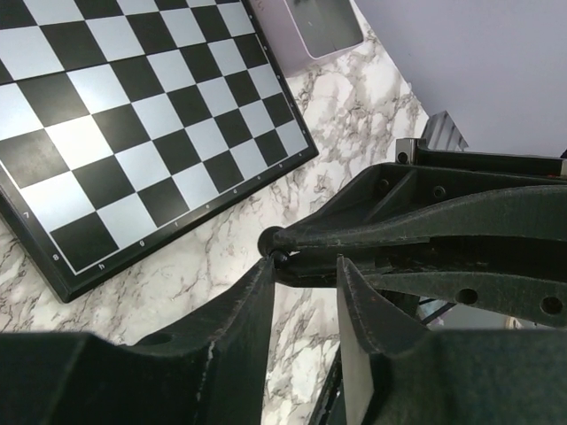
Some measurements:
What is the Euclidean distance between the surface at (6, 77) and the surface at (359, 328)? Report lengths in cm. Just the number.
29.1
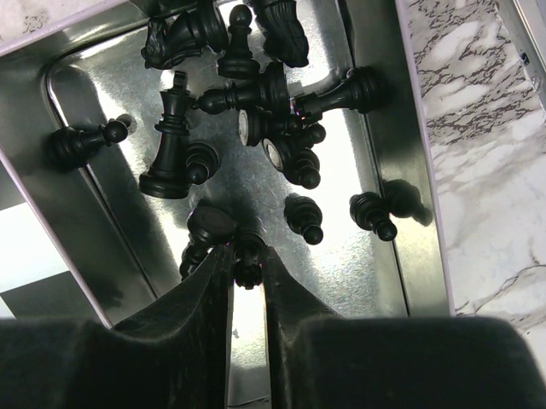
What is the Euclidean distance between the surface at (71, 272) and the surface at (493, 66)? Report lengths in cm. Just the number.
19.2
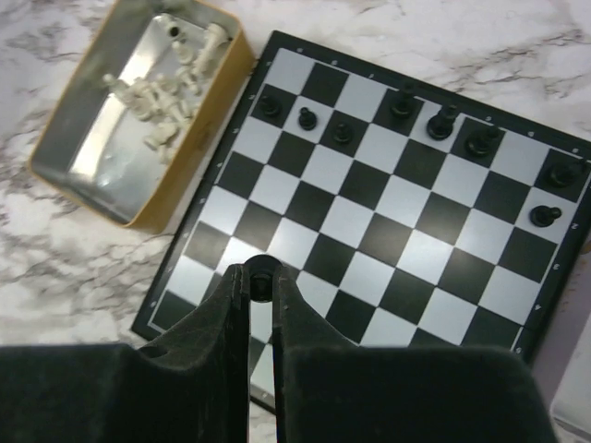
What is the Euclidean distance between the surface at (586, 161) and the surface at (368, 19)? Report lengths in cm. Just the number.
20.3
